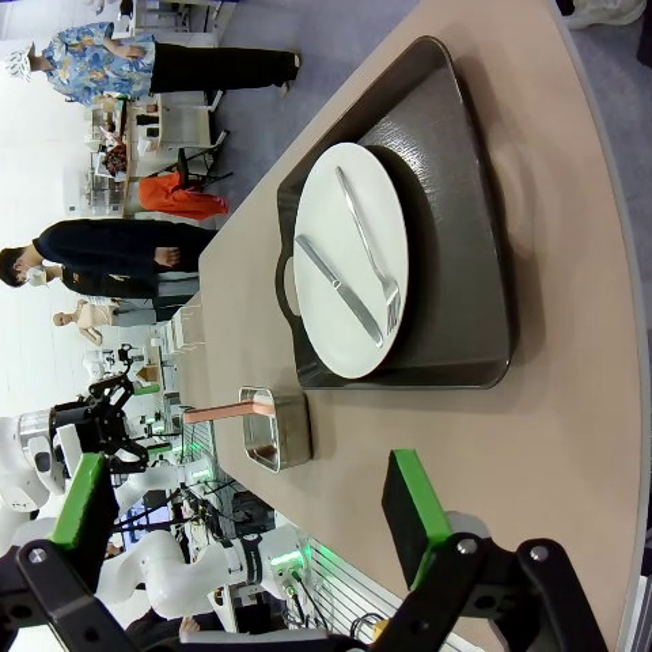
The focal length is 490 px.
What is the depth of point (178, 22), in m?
3.976
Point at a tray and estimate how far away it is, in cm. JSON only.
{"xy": [412, 116], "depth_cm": 41.8}
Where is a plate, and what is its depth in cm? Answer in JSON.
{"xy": [340, 338], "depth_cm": 56.4}
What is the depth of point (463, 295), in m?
0.383
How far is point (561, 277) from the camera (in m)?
0.288
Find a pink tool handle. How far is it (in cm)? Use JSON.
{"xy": [243, 408], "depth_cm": 75.0}
